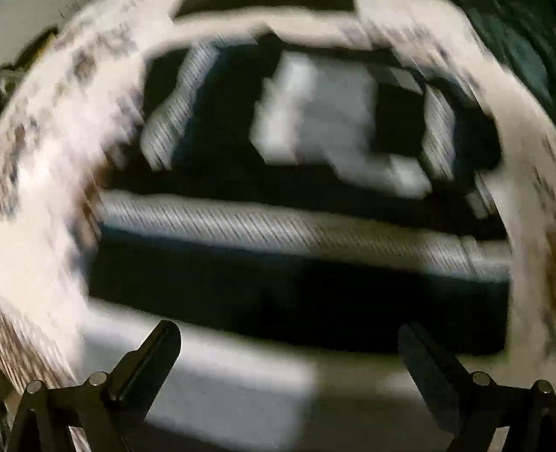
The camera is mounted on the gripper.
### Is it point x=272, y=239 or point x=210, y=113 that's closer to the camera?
point x=272, y=239

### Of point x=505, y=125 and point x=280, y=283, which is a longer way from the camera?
point x=505, y=125

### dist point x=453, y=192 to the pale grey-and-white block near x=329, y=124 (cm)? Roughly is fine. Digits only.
14

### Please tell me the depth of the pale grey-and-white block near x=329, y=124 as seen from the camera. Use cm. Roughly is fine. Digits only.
25

